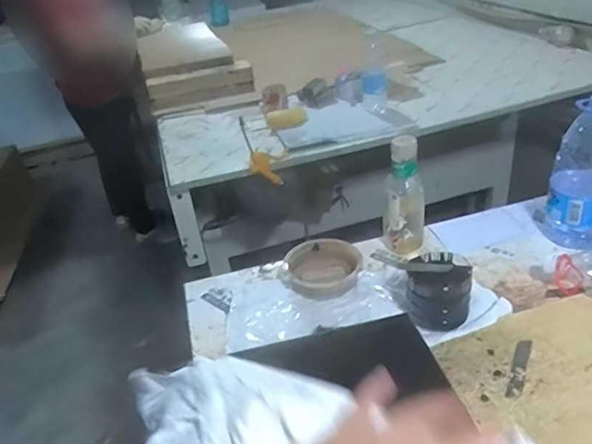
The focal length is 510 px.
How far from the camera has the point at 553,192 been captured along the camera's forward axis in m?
0.854

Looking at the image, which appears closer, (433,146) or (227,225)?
(227,225)

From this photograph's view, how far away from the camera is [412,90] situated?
59.84 inches

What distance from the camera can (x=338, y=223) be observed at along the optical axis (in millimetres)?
1868

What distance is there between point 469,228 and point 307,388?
2.131 ft

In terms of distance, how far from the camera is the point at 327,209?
5.767 ft

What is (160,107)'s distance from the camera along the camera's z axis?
1.601 metres

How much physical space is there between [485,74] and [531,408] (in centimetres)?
127.2

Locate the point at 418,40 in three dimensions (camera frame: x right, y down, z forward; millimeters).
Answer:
(472, -699, 1955)

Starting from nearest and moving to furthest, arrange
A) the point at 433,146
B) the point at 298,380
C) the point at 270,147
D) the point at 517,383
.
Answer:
the point at 298,380, the point at 517,383, the point at 270,147, the point at 433,146

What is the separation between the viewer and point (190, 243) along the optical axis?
133.8 centimetres

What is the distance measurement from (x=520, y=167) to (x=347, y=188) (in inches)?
29.53

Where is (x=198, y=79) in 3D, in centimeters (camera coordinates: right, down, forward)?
(-31.1, -45.6, 161.5)

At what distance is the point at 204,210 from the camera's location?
159.0 cm

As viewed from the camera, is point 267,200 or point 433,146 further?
point 433,146

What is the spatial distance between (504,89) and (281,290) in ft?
3.361

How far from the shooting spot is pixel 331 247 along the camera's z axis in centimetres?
87.7

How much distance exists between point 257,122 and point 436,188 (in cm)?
85.8

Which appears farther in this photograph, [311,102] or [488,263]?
[311,102]

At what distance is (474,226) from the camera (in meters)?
0.961

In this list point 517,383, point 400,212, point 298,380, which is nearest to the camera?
point 298,380

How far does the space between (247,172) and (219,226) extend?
483 millimetres

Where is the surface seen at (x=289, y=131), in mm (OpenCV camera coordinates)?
(-18, -239, 1329)
